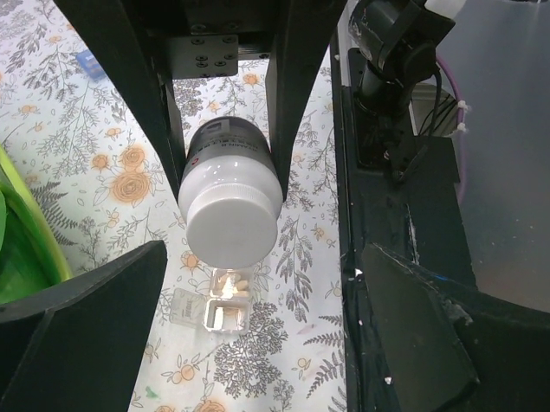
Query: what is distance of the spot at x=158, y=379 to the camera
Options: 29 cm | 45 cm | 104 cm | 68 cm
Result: 29 cm
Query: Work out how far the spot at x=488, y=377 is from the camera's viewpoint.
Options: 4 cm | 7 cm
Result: 7 cm
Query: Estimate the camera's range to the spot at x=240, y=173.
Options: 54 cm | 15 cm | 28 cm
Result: 15 cm
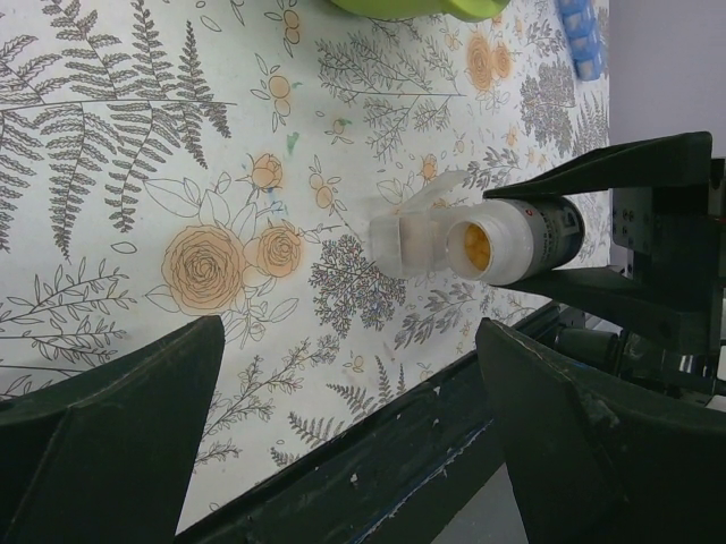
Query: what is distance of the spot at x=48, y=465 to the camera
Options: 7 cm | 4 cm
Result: 7 cm
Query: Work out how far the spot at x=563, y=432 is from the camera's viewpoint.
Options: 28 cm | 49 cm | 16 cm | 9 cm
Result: 9 cm
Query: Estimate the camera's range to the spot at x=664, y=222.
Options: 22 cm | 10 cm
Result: 22 cm
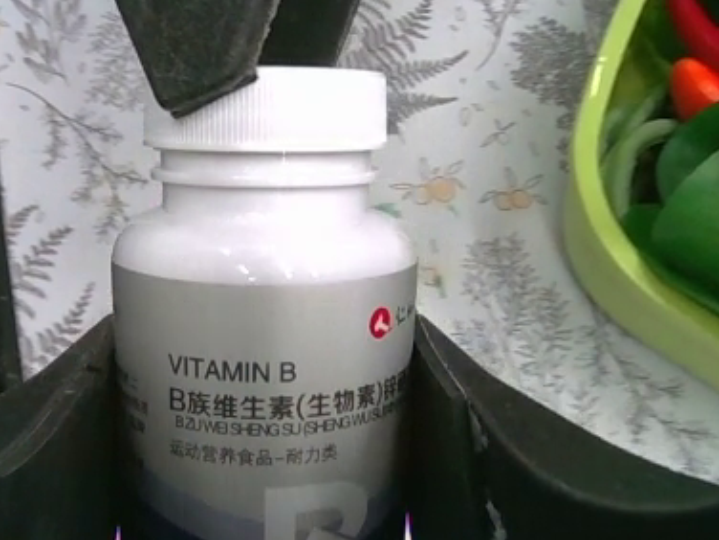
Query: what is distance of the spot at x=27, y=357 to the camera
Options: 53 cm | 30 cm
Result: 30 cm
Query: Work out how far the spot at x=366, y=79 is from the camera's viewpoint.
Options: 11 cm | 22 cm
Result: 11 cm
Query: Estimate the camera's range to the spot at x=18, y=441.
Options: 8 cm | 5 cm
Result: 8 cm
